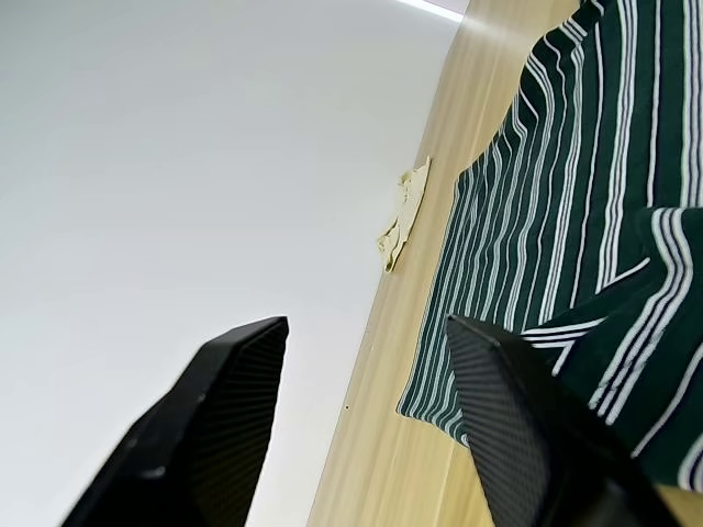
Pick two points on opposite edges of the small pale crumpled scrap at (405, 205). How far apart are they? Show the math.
Real size ≈ 22.5 cm
Opposite edges: (382, 269), (420, 166)
Size in the image = sqrt((420 - 382)^2 + (269 - 166)^2) = 110 px
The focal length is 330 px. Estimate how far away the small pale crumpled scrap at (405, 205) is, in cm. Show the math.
Depth = focal length * real size / size in the image = 330 * 22.5 / 110 = 67.5 cm
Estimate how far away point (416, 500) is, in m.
0.274
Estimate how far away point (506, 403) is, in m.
0.064
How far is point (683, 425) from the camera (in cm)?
9.3
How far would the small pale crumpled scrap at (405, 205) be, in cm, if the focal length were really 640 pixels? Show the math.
Depth = focal length * real size / size in the image = 640 * 22.5 / 110 = 130.9 cm
